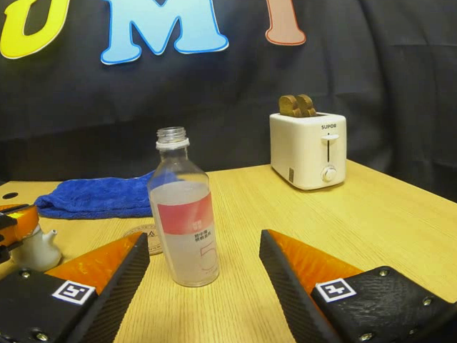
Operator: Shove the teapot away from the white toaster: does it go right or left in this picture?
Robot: left
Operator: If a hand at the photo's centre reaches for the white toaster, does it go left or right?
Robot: right
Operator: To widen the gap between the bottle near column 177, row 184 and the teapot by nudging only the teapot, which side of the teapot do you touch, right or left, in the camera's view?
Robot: right
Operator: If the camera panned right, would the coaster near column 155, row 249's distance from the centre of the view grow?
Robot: yes
